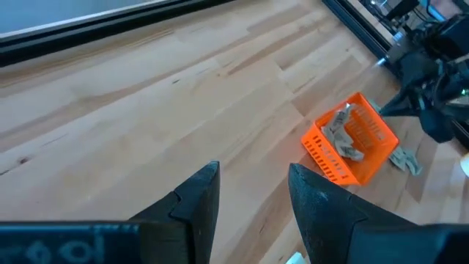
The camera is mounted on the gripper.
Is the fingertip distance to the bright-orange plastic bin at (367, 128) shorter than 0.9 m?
Yes
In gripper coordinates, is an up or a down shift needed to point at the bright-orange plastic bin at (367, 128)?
Down
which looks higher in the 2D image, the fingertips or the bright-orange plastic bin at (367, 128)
The bright-orange plastic bin at (367, 128)
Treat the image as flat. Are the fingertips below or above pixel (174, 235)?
Above
